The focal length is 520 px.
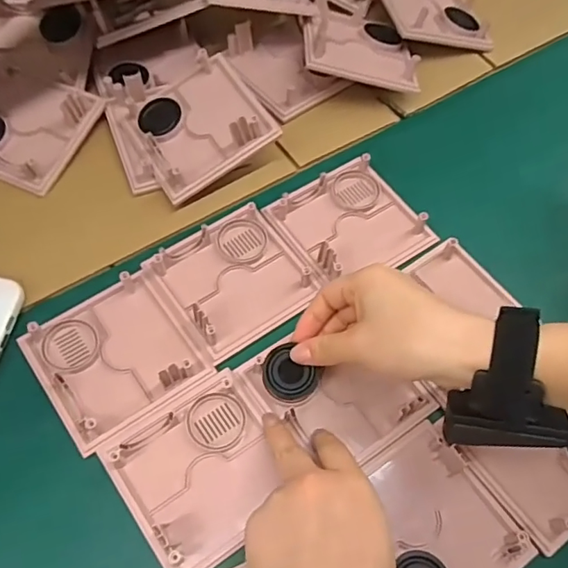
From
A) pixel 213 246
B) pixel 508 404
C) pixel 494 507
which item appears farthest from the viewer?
pixel 213 246

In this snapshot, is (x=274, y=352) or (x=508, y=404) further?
(x=274, y=352)

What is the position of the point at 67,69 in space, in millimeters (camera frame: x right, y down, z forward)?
(-201, -195, 505)

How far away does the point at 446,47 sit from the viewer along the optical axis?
549mm

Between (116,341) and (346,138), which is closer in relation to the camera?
(116,341)

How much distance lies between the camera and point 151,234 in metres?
0.439

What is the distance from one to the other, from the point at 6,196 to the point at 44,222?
0.042 meters

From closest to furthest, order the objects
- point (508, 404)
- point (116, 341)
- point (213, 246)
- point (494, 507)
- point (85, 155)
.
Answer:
point (508, 404), point (494, 507), point (116, 341), point (213, 246), point (85, 155)

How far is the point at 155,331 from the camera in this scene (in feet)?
1.277

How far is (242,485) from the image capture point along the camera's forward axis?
33.5 centimetres

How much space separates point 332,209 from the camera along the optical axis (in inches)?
17.87

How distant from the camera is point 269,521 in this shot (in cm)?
25.2

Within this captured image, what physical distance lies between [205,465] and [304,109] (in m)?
0.341

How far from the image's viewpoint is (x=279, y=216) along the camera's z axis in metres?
0.447

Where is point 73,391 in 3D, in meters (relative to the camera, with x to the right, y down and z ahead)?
(-0.148, 0.077, 0.356)

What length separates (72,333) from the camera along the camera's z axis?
1.257 feet

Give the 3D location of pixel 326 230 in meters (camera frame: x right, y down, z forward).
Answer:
(0.034, -0.042, 0.442)

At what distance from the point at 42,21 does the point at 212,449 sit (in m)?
0.435

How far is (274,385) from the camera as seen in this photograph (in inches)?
14.04

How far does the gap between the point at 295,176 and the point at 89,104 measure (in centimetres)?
19.5

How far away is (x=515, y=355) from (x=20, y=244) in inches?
14.93

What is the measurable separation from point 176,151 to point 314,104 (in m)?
0.145

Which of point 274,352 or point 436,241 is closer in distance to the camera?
point 274,352
